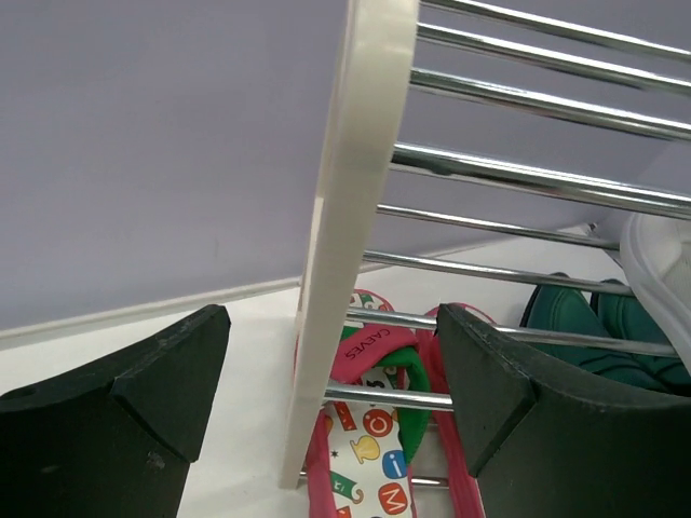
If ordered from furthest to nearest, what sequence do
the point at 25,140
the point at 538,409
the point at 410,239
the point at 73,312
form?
the point at 410,239, the point at 73,312, the point at 25,140, the point at 538,409

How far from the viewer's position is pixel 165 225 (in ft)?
1.321

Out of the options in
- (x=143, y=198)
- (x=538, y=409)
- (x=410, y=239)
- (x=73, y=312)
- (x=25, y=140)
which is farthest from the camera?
(x=410, y=239)

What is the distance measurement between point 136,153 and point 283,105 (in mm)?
125

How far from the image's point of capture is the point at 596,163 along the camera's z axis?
59.3cm

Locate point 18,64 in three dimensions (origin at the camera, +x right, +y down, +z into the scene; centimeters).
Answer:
(-20.9, -12.7, 26.5)

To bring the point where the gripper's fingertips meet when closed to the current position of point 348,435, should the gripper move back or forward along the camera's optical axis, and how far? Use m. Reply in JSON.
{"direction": "forward", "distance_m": 0.201}

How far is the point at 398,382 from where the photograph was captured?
39.5 centimetres

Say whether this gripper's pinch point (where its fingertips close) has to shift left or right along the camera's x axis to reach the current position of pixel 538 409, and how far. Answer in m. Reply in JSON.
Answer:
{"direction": "right", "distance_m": 0.041}

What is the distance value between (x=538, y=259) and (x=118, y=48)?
1.968 feet

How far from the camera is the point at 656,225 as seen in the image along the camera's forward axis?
1.067ft

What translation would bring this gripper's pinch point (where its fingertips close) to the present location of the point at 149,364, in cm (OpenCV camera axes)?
(-3.9, 0.6, -5.4)

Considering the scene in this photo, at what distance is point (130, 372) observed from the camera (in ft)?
0.288

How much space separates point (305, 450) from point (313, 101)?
0.915 ft

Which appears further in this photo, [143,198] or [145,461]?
[143,198]

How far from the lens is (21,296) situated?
0.398 m

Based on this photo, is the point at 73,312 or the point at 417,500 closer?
the point at 417,500

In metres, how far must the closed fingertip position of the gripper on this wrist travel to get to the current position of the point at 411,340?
0.241

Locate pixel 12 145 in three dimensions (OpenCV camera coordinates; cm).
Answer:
(-24.0, -8.6, 29.8)

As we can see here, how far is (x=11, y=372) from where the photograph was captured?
39.3cm

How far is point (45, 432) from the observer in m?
0.064

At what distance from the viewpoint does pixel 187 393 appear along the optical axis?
11.8cm

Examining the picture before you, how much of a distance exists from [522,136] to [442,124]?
0.129 meters

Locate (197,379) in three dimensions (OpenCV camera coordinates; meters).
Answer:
(-0.045, 0.034, 0.125)

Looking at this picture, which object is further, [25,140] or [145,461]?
[25,140]

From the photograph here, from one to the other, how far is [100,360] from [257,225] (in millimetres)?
368

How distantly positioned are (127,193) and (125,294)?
13.4 cm
